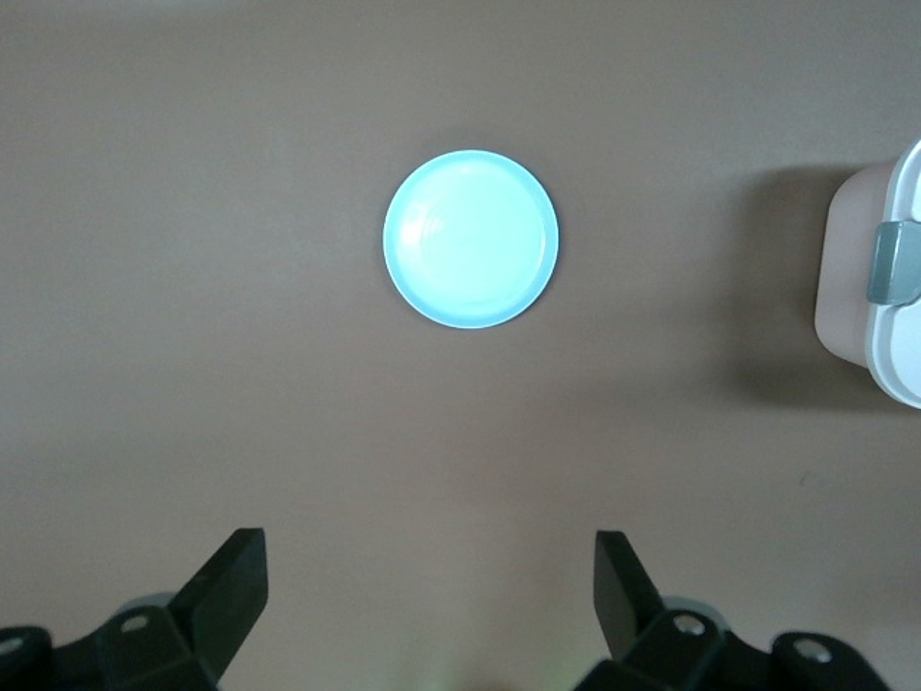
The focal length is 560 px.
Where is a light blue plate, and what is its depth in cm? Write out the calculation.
Pixel: (472, 238)
Endpoints: (471, 151), (471, 327)
Span in pixels = 327 − 151 = 176 px
Actual span ≈ 18.3 cm
Distance from the camera = focal length × actual span ÷ span in pixels = 560 × 18.3 ÷ 176 = 58.2 cm
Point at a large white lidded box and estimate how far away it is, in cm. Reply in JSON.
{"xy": [878, 288], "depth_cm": 44.2}
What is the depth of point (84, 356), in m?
0.66
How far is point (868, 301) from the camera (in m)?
0.45
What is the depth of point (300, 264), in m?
0.62
